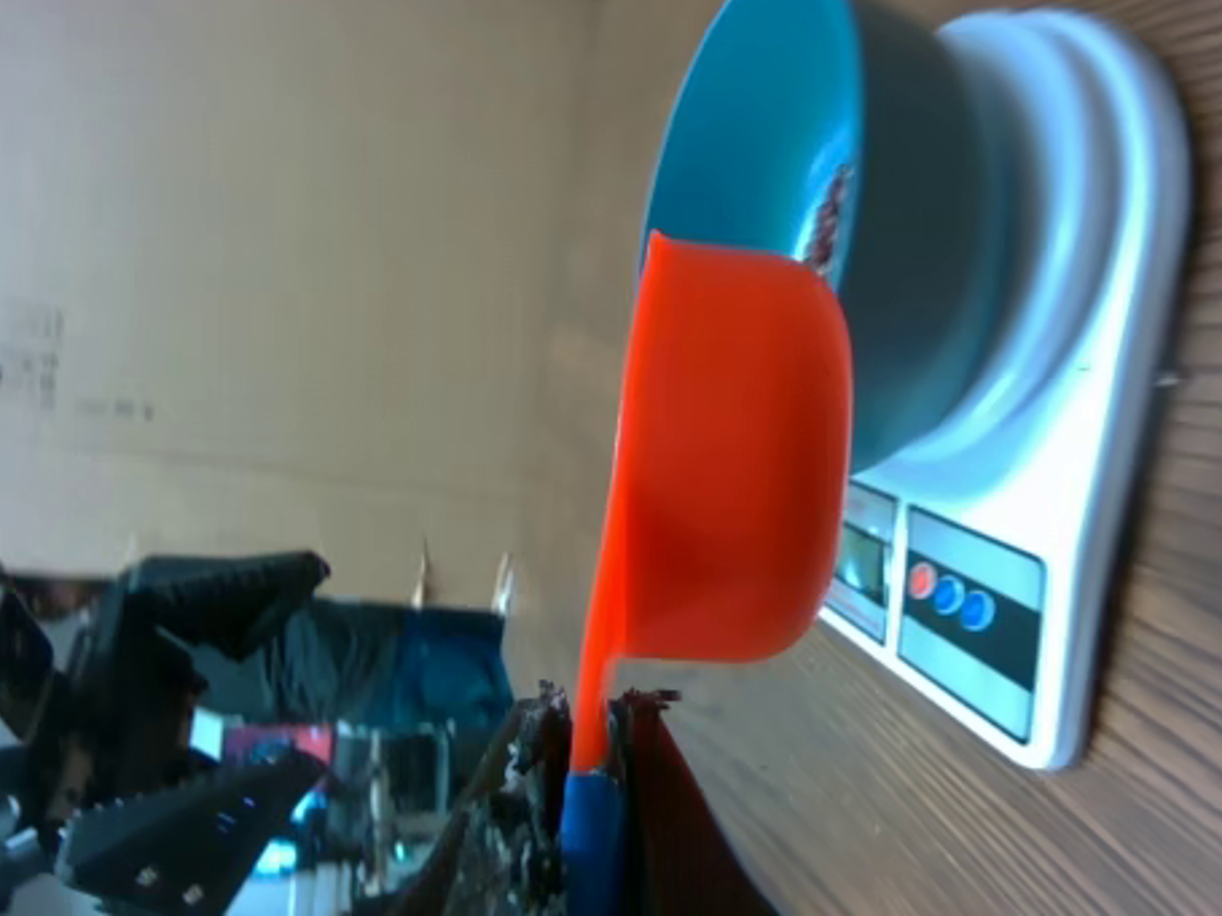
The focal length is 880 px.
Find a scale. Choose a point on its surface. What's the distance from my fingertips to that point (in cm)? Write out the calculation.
Where the fingertips would meet: at (609, 749), depth: about 9.5 cm
Scale: at (984, 517), depth: about 26.3 cm
Ahead = object depth - fingertip depth = 26.3 - 9.5 = 16.8 cm
Right of the fingertips: about 11.3 cm
Down from the fingertips: about -0.8 cm
Total distance = sqrt(ahead^2 + right^2 + down^2) = sqrt(16.8^2 + 11.3^2 + (-0.8)^2) = 20.3 cm
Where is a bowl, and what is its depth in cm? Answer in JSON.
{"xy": [823, 98], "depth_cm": 31.2}
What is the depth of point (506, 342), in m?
1.059
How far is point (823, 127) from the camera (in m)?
0.322
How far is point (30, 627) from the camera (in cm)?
31.2
